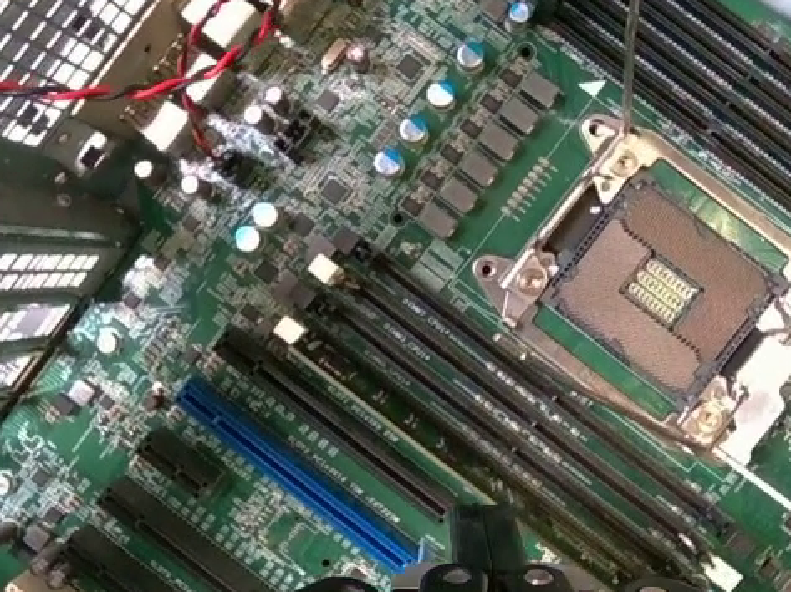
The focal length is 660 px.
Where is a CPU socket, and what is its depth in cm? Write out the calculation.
Pixel: (658, 285)
Edge pixels: (587, 390), (740, 196)
Size in pixels = √((740 − 587)² + (390 − 196)²) = 247 px
Physical size ≈ 7.9 cm
Depth = focal length × physical size ÷ size in pixels = 660 × 7.9 ÷ 247 = 21.1 cm
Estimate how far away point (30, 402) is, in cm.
21.6
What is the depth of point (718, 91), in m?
0.20
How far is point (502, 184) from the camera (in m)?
0.21
